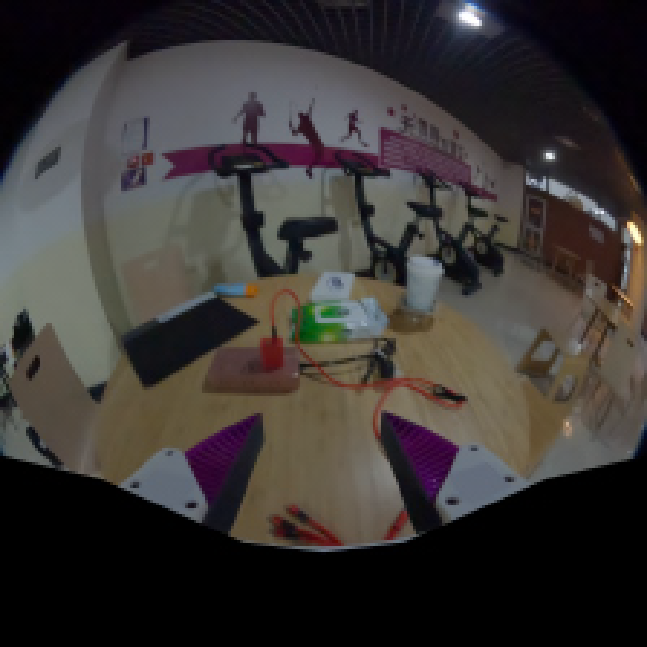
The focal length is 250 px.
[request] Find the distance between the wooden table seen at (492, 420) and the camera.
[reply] I'd say 333 millimeters.
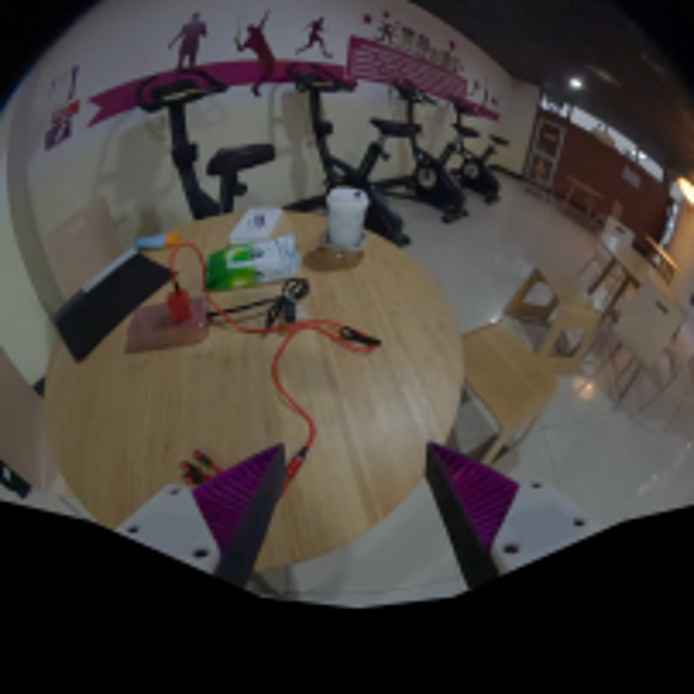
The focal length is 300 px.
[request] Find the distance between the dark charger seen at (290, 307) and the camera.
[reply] I'd say 486 millimeters.
